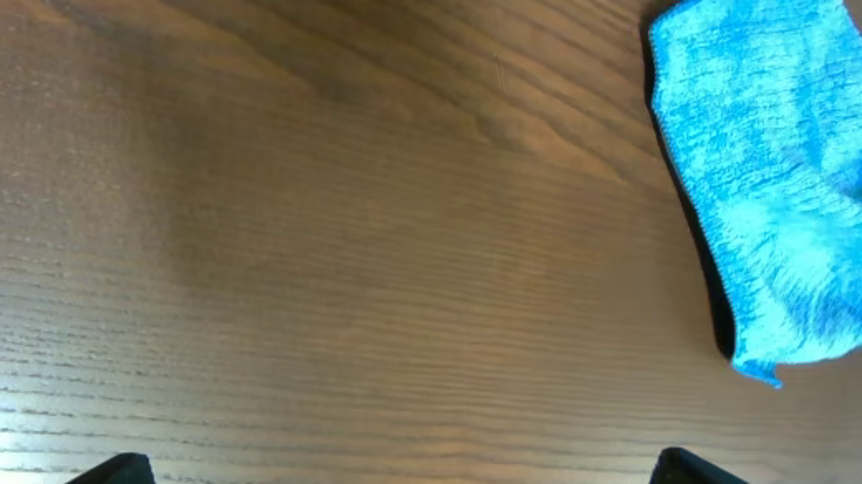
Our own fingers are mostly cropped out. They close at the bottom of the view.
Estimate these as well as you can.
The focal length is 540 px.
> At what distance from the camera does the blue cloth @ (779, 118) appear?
about 33.6 cm
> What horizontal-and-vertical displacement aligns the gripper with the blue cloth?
right 24.4 cm, then up 1.9 cm
